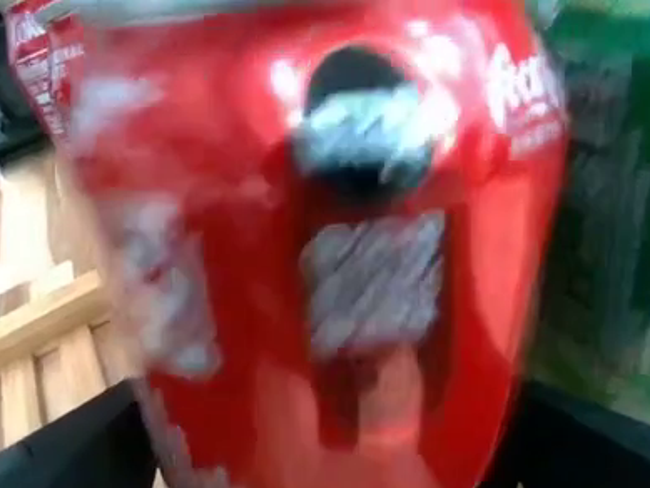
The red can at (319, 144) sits 56 mm from the camera.
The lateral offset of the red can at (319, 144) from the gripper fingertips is 8 mm to the left.
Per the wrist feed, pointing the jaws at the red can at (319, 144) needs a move up.
